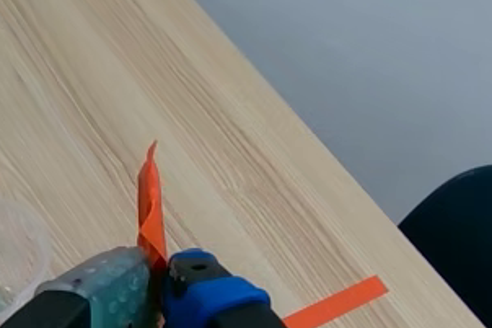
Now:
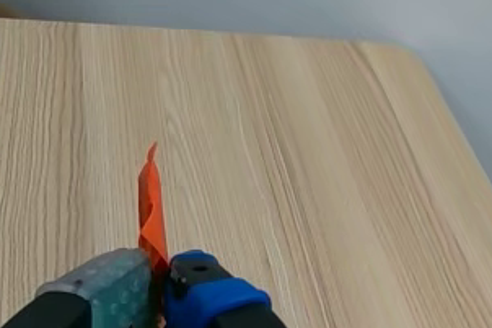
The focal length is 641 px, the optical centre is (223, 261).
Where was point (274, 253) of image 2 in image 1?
[24, 72]
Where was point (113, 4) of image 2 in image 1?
out of view
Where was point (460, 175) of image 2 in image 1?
out of view
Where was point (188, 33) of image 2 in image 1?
out of view
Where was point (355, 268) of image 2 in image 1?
[94, 71]
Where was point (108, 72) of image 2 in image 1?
out of view
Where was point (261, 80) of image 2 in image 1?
out of view
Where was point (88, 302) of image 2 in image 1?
on the gripper
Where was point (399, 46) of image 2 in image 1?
out of view
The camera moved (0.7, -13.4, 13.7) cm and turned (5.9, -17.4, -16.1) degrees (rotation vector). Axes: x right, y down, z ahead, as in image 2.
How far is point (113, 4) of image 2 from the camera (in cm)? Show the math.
Same point in image 1: out of view, so can't triangulate
Estimated depth ≈ 89.7 cm
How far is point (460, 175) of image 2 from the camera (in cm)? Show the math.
Same point in image 1: out of view, so can't triangulate
Estimated depth ≈ 63.4 cm
